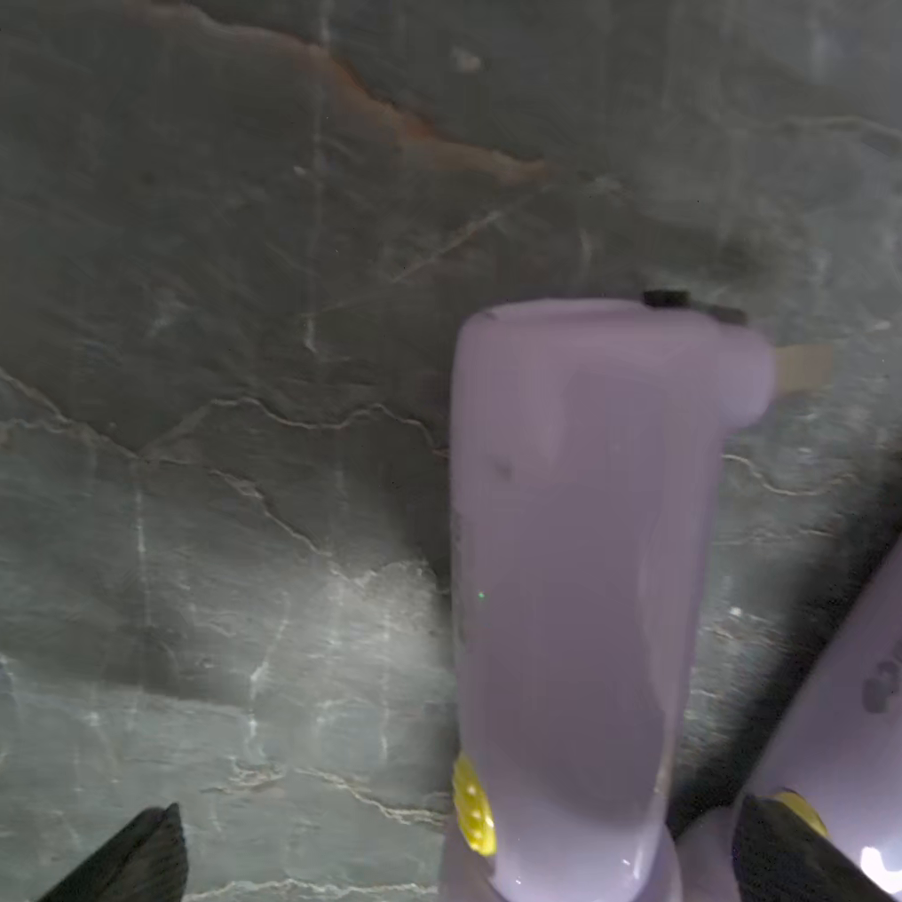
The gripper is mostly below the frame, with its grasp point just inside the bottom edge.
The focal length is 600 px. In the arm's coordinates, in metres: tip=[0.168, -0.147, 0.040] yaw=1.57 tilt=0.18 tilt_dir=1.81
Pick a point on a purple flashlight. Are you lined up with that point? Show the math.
Purple flashlight: at (572, 598)
Where the gripper would land: (459, 820)
Offset right in the image ≈ 0.015 m
Offset up in the image ≈ 0.042 m
Image right, in the arm's axes = (cos(yaw), sin(yaw)) = (cos(1.57), sin(1.57)) = (0.001, 1.000)
Image up, in the arm's axes = (-sin(yaw), cos(yaw)) = (-1.000, 0.001)
Move = offset right × image right + offset up × image up = 0.015 × (0.001, 1.000) + 0.042 × (-1.000, 0.001) = (-0.042, 0.015) m
Goal = tip + move = (0.168, -0.147) + (-0.042, 0.015) = (0.126, -0.132) m
Distance to move = √((-0.042)² + 0.015²) = 0.045 m
Lined up (within 0.02 m)? 0.045 ≥ 0.02, so no
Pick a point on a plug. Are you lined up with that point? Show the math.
Plug: at (801, 363)
Where the gripper would land: (459, 820)
Offset right in the image ≈ 0.065 m
Offset up in the image ≈ 0.064 m
Image right, in the arm's axes = (cos(yaw), sin(yaw)) = (cos(1.57), sin(1.57)) = (0.001, 1.000)
Image up, in the arm's axes = (-sin(yaw), cos(yaw)) = (-1.000, 0.001)
Move = offset right × image right + offset up × image up = 0.065 × (0.001, 1.000) + 0.064 × (-1.000, 0.001) = (-0.064, 0.065) m
Goal = tip + move = (0.168, -0.147) + (-0.064, 0.065) = (0.104, -0.082) m
Distance to move = √((-0.064)² + 0.065²) = 0.091 m
Lined up (within 0.02 m)? 0.091 ≥ 0.02, so no
